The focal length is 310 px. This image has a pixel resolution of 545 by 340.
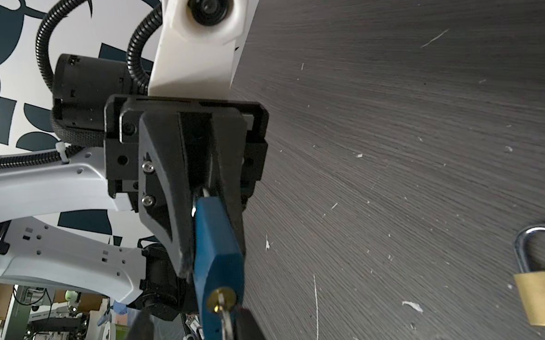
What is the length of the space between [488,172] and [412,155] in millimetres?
56

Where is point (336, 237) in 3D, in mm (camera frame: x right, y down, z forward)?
(61, 65, 358)

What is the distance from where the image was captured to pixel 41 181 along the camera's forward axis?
0.257 meters

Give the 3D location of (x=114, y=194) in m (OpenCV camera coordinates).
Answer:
(-0.100, 0.015, 0.179)

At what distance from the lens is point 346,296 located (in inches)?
13.12

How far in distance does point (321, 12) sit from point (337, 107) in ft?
0.500

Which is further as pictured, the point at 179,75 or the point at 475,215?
the point at 475,215

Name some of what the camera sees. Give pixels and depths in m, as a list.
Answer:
- padlock [216, 246]: 0.100 m
- inserted key [223, 306]: 0.100 m

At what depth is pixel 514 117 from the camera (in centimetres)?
25.6

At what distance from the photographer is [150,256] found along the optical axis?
0.453m

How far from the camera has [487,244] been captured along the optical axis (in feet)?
0.836

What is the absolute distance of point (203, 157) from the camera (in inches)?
6.32

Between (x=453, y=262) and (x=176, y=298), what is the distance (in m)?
0.357

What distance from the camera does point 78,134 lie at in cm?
22.6

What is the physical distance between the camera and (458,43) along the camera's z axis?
0.296 m

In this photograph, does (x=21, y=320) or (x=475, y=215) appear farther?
(x=21, y=320)

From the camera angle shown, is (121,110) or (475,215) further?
(475,215)

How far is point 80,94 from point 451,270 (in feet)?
0.978
